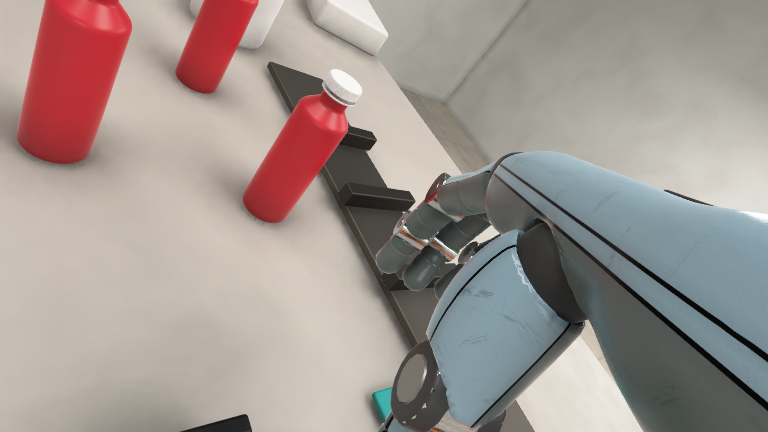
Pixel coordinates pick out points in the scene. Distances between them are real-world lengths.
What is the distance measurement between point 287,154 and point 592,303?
0.894 ft

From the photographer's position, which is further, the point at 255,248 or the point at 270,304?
the point at 255,248

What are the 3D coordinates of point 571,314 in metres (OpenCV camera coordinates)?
(0.042, 0.022, 0.101)

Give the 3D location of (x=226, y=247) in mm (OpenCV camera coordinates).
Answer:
(-112, 22, 322)

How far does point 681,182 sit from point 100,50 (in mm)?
3171

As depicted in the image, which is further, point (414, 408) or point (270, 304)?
point (270, 304)

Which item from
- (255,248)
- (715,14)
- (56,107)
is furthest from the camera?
(715,14)

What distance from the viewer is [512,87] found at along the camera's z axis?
11.744ft

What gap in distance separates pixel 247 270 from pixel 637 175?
312.9cm

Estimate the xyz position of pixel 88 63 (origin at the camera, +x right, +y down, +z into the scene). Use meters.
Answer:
(-0.160, -0.083, 0.246)

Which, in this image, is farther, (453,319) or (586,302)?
(453,319)

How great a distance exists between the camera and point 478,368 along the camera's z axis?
10.6 cm

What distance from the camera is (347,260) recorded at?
392 millimetres

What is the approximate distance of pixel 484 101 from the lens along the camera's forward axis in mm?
3753

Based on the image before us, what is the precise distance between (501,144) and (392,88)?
3.008 m

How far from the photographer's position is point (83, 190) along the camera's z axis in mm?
285

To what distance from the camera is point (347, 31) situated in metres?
0.777

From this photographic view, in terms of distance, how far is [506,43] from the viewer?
3.641 m

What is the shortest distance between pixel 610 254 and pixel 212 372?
236mm

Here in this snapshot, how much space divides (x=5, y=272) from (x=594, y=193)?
0.886 feet

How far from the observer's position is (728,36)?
2.623m

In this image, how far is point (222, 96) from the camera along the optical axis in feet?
1.477

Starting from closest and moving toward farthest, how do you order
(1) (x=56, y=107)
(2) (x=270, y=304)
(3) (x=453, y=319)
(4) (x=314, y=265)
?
(3) (x=453, y=319)
(1) (x=56, y=107)
(2) (x=270, y=304)
(4) (x=314, y=265)
